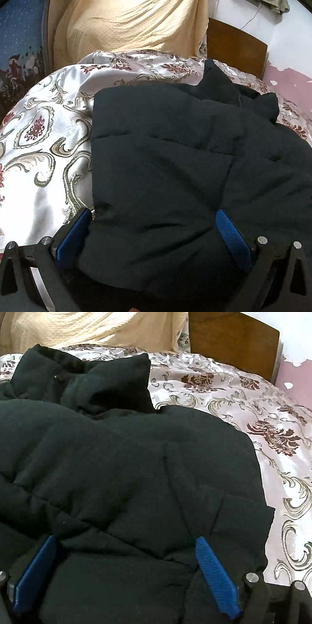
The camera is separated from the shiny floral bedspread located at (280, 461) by 0.309 m.
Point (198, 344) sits 1.186 m from the camera.
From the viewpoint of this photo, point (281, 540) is 0.182 m away.
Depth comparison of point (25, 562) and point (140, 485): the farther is point (140, 485).
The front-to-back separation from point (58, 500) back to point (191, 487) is 0.028 m.
